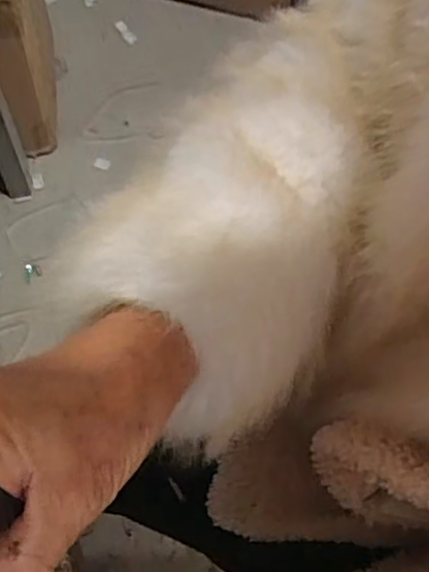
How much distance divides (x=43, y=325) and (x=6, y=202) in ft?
0.82

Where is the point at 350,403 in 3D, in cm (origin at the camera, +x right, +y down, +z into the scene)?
(6.2, 5.6, 30.5)

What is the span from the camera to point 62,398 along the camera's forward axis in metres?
0.19

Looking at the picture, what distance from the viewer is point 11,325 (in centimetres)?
107.0

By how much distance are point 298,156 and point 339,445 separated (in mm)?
121

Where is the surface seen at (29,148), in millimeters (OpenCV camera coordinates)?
(-336, -237, 1182)

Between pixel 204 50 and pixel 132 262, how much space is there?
4.089ft

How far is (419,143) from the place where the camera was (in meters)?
0.24

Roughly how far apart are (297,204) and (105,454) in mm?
125

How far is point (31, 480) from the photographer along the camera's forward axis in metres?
0.19

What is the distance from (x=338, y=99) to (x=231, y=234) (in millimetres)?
86

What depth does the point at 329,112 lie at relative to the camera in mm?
289

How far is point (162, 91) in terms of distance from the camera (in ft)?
4.34

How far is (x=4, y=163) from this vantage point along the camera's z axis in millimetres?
1143

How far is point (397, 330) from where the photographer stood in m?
0.27

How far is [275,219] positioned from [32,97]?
962mm

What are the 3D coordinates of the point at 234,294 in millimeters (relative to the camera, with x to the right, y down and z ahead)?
(6, 5, 233)

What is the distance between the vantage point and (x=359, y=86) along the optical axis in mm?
292
